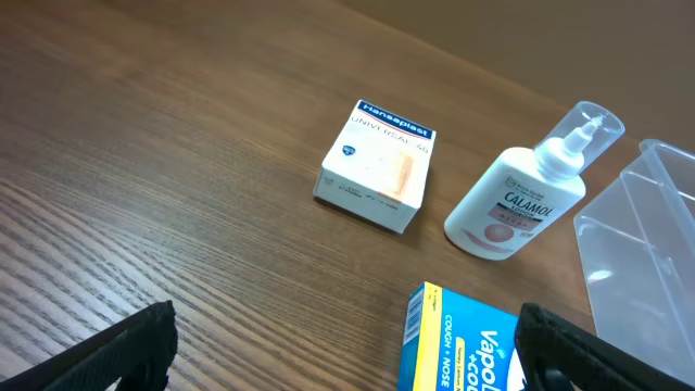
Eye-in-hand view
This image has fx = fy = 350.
How wide is the white Hansaplast box @ [378, 164] from the gripper's point of view (cm)? Roughly is fine. Leave out the unit.
Answer: 8
how wide the Calamol bottle is (cm)? Roughly is fine. Leave out the unit.
Answer: 6
the Calamol bottle or the blue-yellow Vapo box @ [462, 347] nearer to camera
Answer: blue-yellow Vapo box
Please tell me how long the Calamol bottle is. (in cm) Roughly is fine. Leave out the unit.
Answer: 14
Estimate depth: the white Hansaplast box @ [378, 164]. (in cm) Roughly is fine. Leave out the unit.
Answer: 28
how far apart the Calamol bottle @ [519, 192] and the white Hansaplast box @ [378, 164]
(in cm) Roughly is fine. Leave out the unit.
Answer: 10
